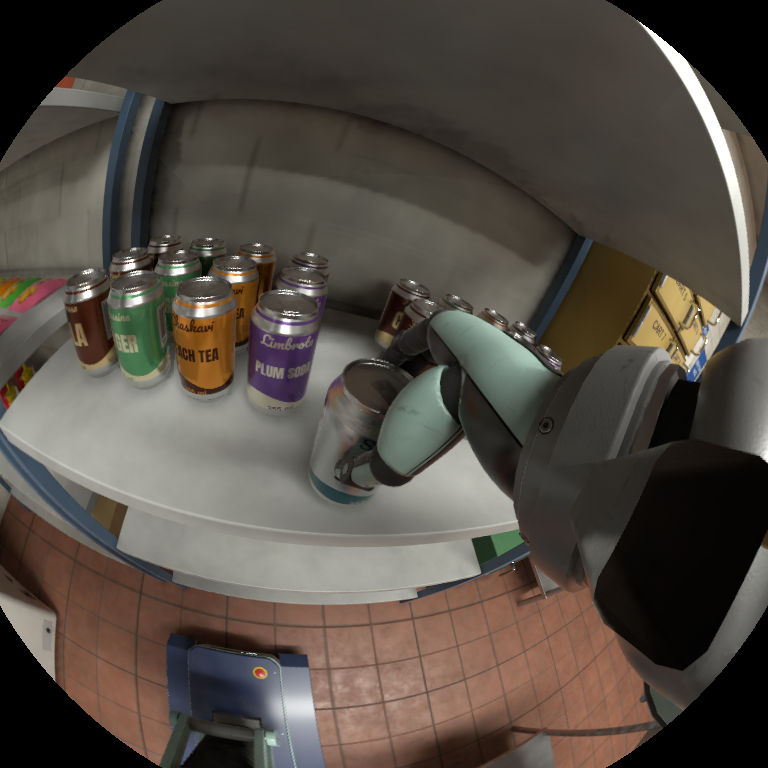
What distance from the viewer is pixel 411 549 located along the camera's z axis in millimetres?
595

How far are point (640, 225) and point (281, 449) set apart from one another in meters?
0.534

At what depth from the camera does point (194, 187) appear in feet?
1.057

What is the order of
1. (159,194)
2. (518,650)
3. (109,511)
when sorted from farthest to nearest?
1. (518,650)
2. (109,511)
3. (159,194)

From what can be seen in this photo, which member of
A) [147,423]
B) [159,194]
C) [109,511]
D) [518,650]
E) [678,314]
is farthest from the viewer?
[518,650]

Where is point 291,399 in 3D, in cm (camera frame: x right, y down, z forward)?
(-9.1, 1.5, 25.2)

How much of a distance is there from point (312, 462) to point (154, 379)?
20.6 centimetres

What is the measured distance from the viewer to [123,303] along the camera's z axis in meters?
0.151

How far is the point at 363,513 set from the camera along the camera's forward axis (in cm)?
21.9

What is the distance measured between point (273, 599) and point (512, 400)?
1033 millimetres

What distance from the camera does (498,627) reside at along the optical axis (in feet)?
2.882

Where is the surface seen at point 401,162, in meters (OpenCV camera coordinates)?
(0.032, -0.404, 0.370)

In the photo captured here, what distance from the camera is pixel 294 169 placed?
0.353 meters

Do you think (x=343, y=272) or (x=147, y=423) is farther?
(x=343, y=272)

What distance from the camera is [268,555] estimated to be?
1.540 feet

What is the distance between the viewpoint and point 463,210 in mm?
440

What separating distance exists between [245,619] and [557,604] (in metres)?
1.720

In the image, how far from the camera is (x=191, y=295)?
0.180 meters

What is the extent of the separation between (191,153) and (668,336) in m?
1.158

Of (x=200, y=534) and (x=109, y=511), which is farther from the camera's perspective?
(x=109, y=511)

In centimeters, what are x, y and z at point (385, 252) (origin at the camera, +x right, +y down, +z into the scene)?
(0.3, -26.0, 48.5)

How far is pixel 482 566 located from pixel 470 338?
757 millimetres
